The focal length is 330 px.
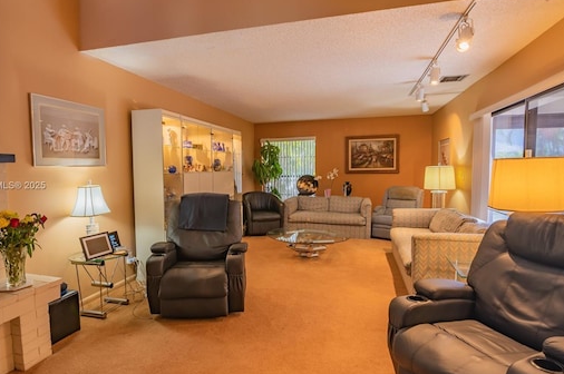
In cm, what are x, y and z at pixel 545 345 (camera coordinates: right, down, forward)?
(109, 66, 145)

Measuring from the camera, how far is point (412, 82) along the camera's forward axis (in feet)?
14.8

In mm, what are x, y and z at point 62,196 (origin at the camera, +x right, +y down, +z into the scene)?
(-2022, 87, 2902)

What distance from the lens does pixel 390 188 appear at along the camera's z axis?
659 centimetres

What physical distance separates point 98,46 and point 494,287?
3.69 m

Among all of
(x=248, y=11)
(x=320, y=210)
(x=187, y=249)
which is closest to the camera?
(x=248, y=11)

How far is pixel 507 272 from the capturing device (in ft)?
6.72

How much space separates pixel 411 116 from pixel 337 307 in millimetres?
5403

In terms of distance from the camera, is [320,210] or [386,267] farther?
[320,210]

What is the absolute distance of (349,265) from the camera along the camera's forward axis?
4383 mm

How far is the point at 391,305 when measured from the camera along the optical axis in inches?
78.7

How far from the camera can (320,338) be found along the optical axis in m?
2.56

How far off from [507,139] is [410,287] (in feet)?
6.89

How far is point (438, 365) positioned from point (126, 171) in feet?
11.4

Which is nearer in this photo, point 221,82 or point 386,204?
point 221,82

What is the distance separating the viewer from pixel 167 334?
101 inches

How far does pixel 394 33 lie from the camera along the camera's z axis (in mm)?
2862

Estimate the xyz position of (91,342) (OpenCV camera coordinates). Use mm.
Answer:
(-1473, 1201, 2451)

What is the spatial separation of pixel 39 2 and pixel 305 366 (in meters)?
3.57

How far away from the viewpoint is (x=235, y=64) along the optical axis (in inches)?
139

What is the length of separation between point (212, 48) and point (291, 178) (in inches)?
211

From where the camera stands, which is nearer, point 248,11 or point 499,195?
point 499,195

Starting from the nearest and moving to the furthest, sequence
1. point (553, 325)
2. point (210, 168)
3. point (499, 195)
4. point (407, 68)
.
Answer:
point (553, 325) → point (499, 195) → point (407, 68) → point (210, 168)
